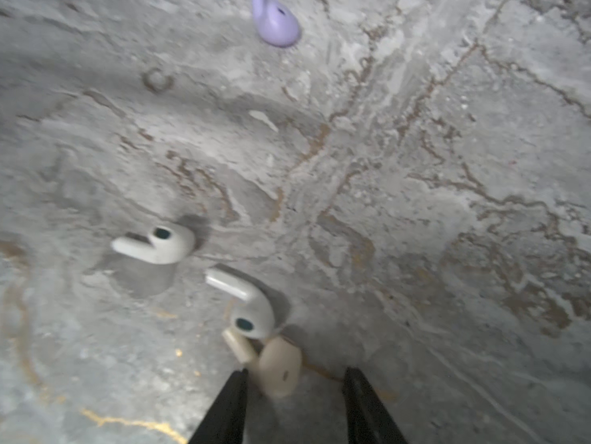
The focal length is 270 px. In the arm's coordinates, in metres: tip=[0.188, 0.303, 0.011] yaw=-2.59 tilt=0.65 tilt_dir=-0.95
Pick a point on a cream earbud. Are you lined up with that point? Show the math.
Cream earbud: at (279, 368)
Spot straight below the gripper: (293, 383)
Error right in the picture ≈ -0.005 m
Error up in the picture ≈ 0.004 m
Picture right, in the arm's axes = (cos(yaw), sin(yaw)) = (cos(-2.59), sin(-2.59)) = (-0.852, -0.524)
Picture up, in the arm's axes = (-sin(yaw), cos(yaw)) = (0.524, -0.852)
Move = error right · picture right + error up · picture up = -0.005 · (-0.852, -0.524) + 0.004 · (0.524, -0.852) = (0.006, -0.001) m
Goal = tip + move = (0.188, 0.303) + (0.006, -0.001) = (0.194, 0.302) m
Distance to move = √(0.006² + (-0.001)²) = 0.006 m
Lined up (within 0.02 m)? 0.006 < 0.02, so yes
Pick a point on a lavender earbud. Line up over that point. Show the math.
Lavender earbud: at (275, 19)
Spot straight below the gripper: (293, 383)
Error right in the picture ≈ -0.006 m
Error up in the picture ≈ 0.131 m
Picture right, in the arm's axes = (cos(yaw), sin(yaw)) = (cos(-2.59), sin(-2.59)) = (-0.852, -0.524)
Picture up, in the arm's axes = (-sin(yaw), cos(yaw)) = (0.524, -0.852)
Move = error right · picture right + error up · picture up = -0.006 · (-0.852, -0.524) + 0.131 · (0.524, -0.852) = (0.074, -0.108) m
Goal = tip + move = (0.188, 0.303) + (0.074, -0.108) = (0.262, 0.195) m
Distance to move = √(0.074² + (-0.108)²) = 0.131 m
Lined up to begin with (within 0.02 m)? 0.131 ≥ 0.02, so no
